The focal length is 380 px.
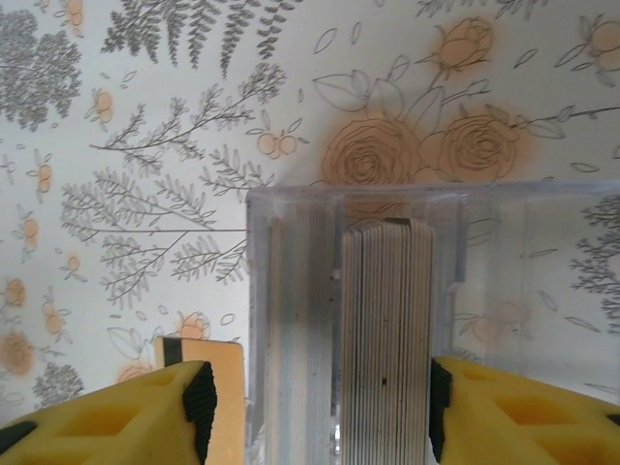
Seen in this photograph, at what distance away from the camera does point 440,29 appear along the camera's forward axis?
14.3 centimetres

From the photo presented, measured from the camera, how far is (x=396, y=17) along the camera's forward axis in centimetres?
14.8

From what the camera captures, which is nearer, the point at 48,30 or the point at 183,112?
the point at 183,112

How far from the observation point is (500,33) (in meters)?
0.135

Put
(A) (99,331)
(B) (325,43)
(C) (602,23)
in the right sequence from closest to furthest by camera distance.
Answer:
1. (C) (602,23)
2. (B) (325,43)
3. (A) (99,331)

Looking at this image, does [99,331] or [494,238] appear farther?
[99,331]

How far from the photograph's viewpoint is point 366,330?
90mm

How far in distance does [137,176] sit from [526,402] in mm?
195

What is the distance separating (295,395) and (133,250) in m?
0.139

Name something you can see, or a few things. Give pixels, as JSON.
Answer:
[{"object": "clear plastic box", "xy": [291, 291]}, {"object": "gold card", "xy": [221, 377]}]

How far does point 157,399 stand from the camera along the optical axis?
7.0 cm

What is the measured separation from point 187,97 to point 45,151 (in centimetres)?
10.8

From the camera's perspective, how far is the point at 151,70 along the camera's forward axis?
0.633ft

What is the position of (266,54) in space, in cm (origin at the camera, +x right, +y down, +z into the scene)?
(-2.1, -8.0, 16.9)

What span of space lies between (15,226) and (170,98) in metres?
0.142

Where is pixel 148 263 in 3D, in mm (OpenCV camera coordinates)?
(-86, 16, 198)

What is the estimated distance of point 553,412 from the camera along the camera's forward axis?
67 millimetres

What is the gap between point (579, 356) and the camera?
0.130 meters
